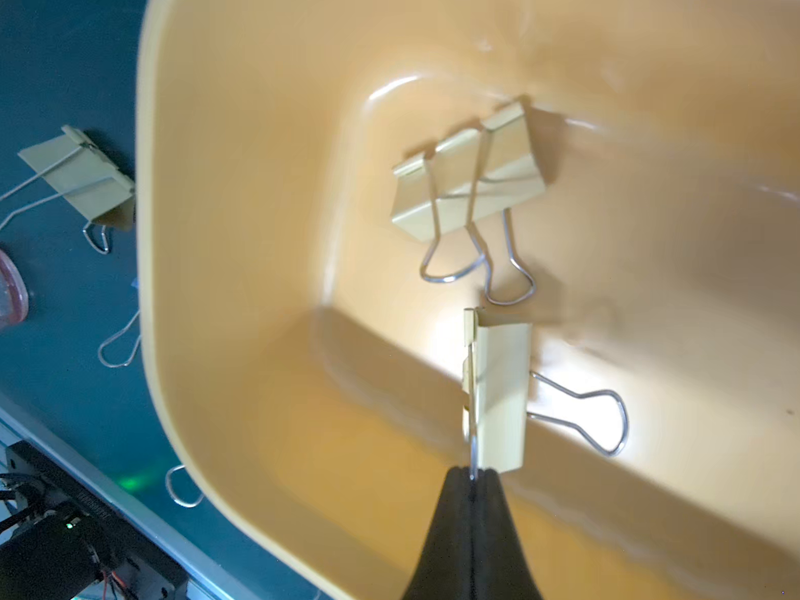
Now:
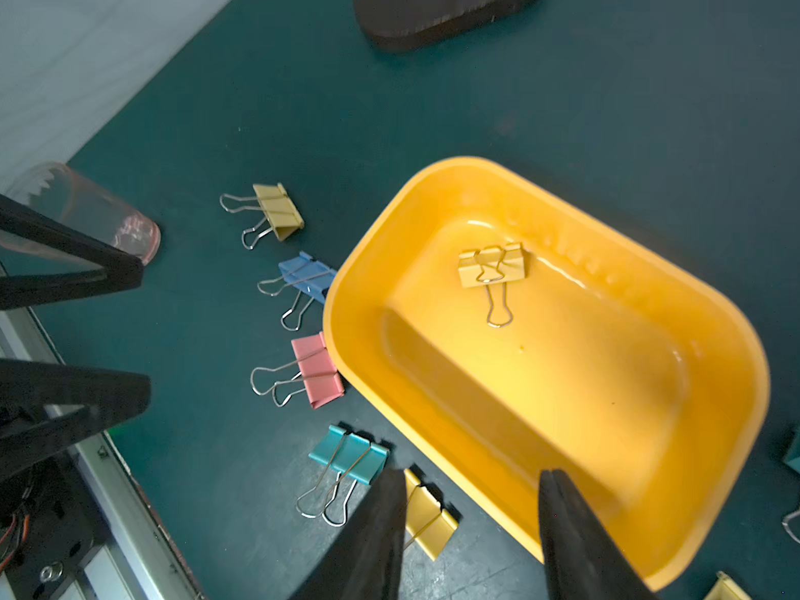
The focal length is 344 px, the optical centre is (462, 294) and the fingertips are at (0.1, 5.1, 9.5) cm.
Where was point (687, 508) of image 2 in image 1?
out of view
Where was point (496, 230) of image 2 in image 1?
[458, 80]
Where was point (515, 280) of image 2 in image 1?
[526, 200]
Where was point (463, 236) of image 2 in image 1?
[401, 117]
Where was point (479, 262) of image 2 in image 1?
[434, 187]
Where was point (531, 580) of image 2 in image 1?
out of view
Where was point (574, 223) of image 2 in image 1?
out of view
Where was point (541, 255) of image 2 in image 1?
[580, 113]
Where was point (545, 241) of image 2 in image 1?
[584, 63]
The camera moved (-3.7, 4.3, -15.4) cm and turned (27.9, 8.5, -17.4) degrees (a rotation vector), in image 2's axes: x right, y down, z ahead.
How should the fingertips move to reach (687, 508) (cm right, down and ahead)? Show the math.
Match in image 1: out of view, so can't triangulate
Depth ~ 18.0 cm
Right of the camera ~ 11.7 cm
Down from the camera ~ 10.5 cm
Offset = (right, down, depth) - fingertips = (11.7, 10.5, 18.0) - (0.1, 5.1, 9.5) = (11.6, 5.4, 8.5) cm
Would closing now pinch that exact spot? no
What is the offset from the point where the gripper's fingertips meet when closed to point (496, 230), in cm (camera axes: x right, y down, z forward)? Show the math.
Match in image 1: (458, 80)
Lens distortion: small
Without the rotation = (458, 80) rotated by (-27.9, -8.5, 17.4) degrees = (443, 268)
Disparity in x = 443 - 496 = -53 px
Pixels from centre = 443 - 462 = -19 px
Depth = (focal length * move right - pixels from centre * move ahead) / disparity = (344 * (-3.7) - (-19) * (-15.4)) / (-53) = (-1272.8 - 292.6) / (-53) = -1565.4 / (-53) = 29.5 cm
Right of the camera ~ 2.9 cm
Down from the camera ~ -5.1 cm
Offset = (right, down, depth) - fingertips = (2.9, -5.1, 29.5) - (0.1, 5.1, 9.5) = (2.8, -10.2, 20.0) cm
Would closing now pinch that exact spot? no
